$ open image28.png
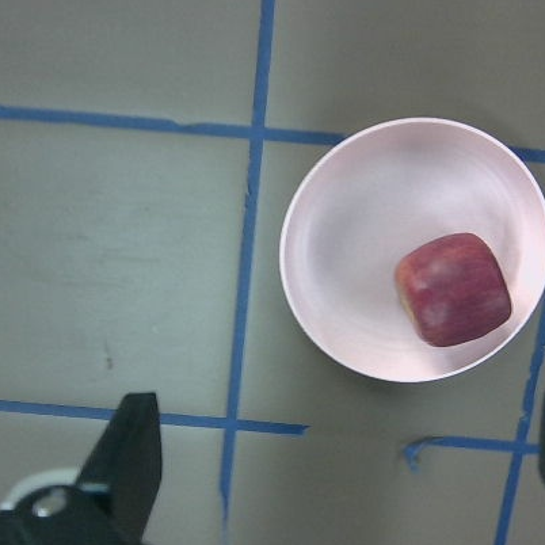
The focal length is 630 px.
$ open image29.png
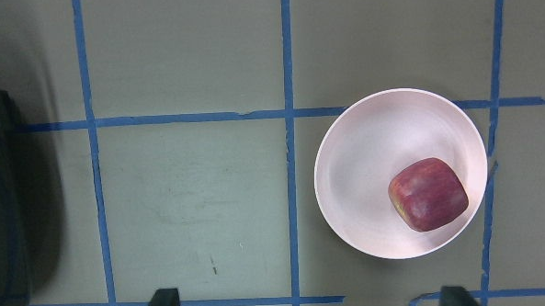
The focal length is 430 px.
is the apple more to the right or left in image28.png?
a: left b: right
b
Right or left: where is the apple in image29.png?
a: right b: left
a
